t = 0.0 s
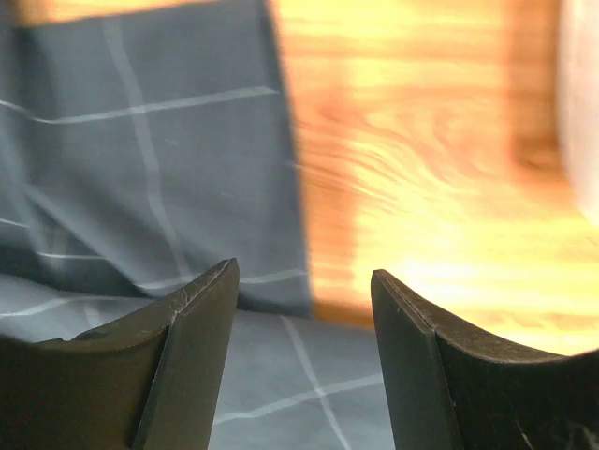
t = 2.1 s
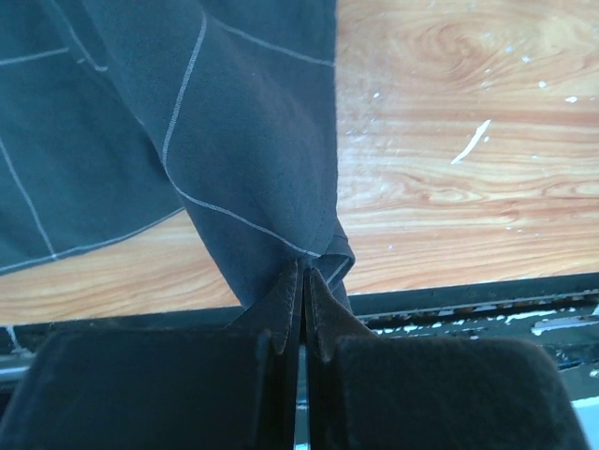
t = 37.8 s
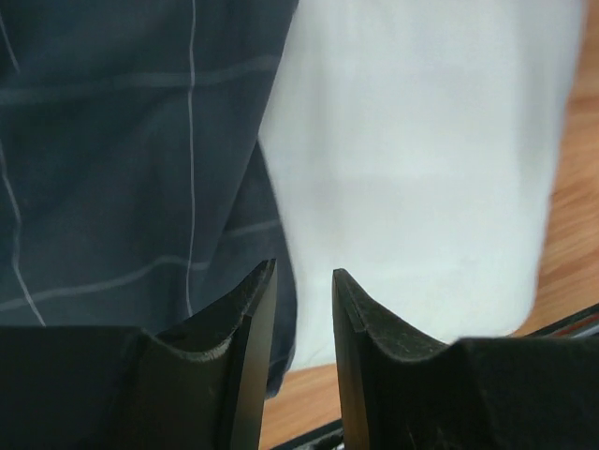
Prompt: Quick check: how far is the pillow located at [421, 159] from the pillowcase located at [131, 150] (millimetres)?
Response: 169

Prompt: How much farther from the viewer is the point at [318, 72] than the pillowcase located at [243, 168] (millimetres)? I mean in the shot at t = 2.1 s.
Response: 58

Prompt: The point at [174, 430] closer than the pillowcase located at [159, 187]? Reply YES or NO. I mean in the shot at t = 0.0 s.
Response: YES

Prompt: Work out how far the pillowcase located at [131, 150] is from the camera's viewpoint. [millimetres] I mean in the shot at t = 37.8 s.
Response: 176

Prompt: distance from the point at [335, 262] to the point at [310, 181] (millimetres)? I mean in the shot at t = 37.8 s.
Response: 53

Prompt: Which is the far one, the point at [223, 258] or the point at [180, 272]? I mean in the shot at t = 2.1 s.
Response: point at [180, 272]

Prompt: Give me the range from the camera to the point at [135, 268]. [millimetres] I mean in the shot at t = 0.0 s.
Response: 200

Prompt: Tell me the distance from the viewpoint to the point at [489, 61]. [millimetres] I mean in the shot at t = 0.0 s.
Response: 174

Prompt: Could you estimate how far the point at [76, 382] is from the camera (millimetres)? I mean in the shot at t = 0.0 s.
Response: 50

